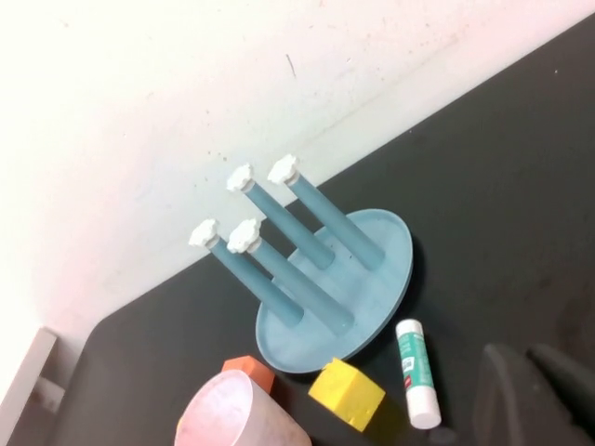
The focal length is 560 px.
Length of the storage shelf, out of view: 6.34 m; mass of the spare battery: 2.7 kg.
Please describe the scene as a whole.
A dark surface meets a white wall, and the view is tilted. A round blue base with four white-topped posts stands near the wall, with a pale pink cup-like object, a yellow block, an orange block and a white and teal tube in front of it. Part of a dark, blurred object is visible at the lower right.
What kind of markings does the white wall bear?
The wall bears a small dark streak and some faint scuffs.
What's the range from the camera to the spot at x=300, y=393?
about 0.450 m
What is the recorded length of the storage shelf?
6.34 m
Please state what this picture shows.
The picture shows a blue stand with four upright posts on a dark surface, with several small objects placed in front of it.
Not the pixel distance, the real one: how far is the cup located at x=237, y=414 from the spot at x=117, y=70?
about 0.359 m
